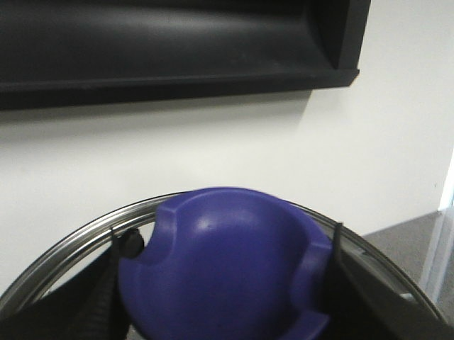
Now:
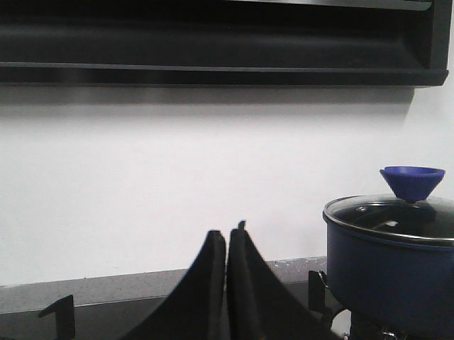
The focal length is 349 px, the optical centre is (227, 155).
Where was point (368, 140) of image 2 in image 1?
[257, 150]
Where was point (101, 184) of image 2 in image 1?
out of view
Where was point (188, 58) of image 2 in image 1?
out of view
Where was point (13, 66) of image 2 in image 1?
out of view
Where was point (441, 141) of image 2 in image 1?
[337, 141]
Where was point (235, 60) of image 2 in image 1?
[38, 57]
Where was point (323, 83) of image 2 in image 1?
[197, 95]
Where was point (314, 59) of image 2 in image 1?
[183, 53]
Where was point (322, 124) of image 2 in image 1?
[198, 136]
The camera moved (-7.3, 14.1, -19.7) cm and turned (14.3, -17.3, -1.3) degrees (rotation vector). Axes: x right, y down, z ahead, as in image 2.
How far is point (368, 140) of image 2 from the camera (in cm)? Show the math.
Match in image 1: (257, 150)
Lens distortion: small
Without the rotation = (257, 150) rotated by (-14.3, 17.3, 1.3) degrees = (372, 245)
Shift in y = 245 − 140 = 105 px
Pixels from centre = 245 − 155 = 90 px
Depth = (focal length × move down − pixels from centre × move ahead) / shift = (349 × 14.1 − 90 × (-19.7)) / 105 = (4920.9 − (-1773)) / 105 = 6693.9 / 105 = 63.8 cm
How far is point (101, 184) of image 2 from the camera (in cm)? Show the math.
Match in image 1: out of view, so can't triangulate
Depth ≈ 54.8 cm
